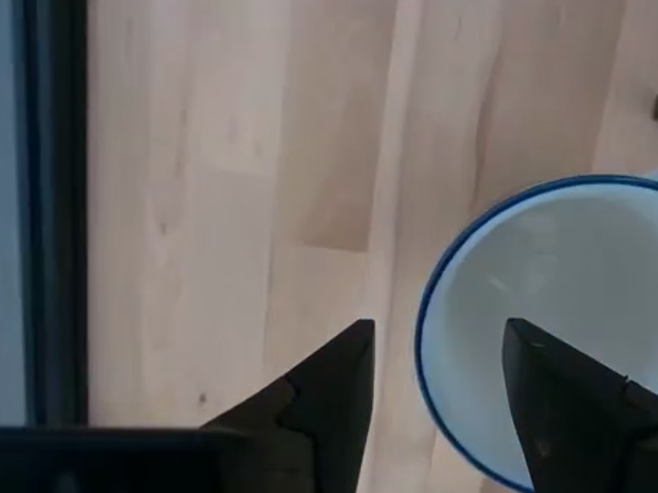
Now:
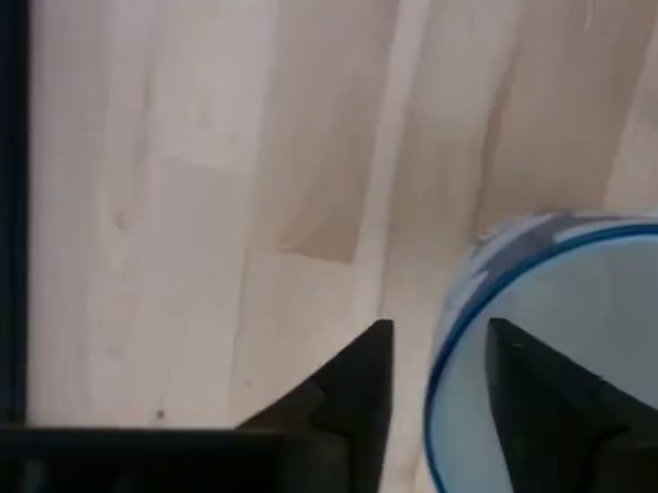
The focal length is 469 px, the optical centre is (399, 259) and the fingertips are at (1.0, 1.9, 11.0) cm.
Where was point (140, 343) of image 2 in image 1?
[183, 334]
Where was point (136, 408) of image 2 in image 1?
[181, 393]
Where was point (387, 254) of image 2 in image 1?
[396, 241]
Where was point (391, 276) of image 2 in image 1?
[400, 261]
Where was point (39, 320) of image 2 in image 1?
[97, 318]
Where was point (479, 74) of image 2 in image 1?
[469, 75]
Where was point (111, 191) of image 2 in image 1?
[156, 200]
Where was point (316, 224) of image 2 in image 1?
[330, 218]
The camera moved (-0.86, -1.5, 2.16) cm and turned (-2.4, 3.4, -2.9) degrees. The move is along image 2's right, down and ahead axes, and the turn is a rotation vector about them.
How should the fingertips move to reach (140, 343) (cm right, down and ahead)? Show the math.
In image 1: (183, 334)
Lens distortion: small
Corrected for the turn = (183, 334) rotated by (2.4, -3.4, 2.9) degrees = (146, 304)
Shift in y = 304 - 343 = -39 px
Pixels from centre = 304 - 259 = 45 px
Depth = (focal length * move down - pixels from centre * move ahead) / shift = (469 * (-1.5) - 45 * 2.16) / (-39) = (-703.5 - 97.2) / (-39) = -800.7 / (-39) = 20.5 cm
Right of the camera = (x - centre x) * depth / focal length = (140 - 399) * 20.5 / 469 = -11.3 cm
Down from the camera = (y - centre y) * depth / focal length = (343 - 259) * 20.5 / 469 = 3.7 cm
Offset = (right, down, depth) - fingertips = (-11.3, 3.7, 20.5) - (1.0, 1.9, 11.0) = (-12.3, 1.8, 9.5) cm
Would closing now pinch that exact spot? no
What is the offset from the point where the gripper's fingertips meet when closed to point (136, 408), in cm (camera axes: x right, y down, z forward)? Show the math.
In image 1: (181, 393)
Lens distortion: small
Corrected for the turn = (181, 393) rotated by (2.4, -3.4, 2.9) degrees = (143, 364)
Shift in y = 364 - 408 = -44 px
Pixels from centre = 364 - 259 = 105 px
Depth = (focal length * move down - pixels from centre * move ahead) / shift = (469 * (-1.5) - 105 * 2.16) / (-44) = (-703.5 - 226.8) / (-44) = -930.3 / (-44) = 21.1 cm
Right of the camera = (x - centre x) * depth / focal length = (136 - 399) * 21.1 / 469 = -11.8 cm
Down from the camera = (y - centre y) * depth / focal length = (408 - 259) * 21.1 / 469 = 6.7 cm
Offset = (right, down, depth) - fingertips = (-11.8, 6.7, 21.1) - (1.0, 1.9, 11.0) = (-12.8, 4.8, 10.1) cm
Would closing now pinch that exact spot? no
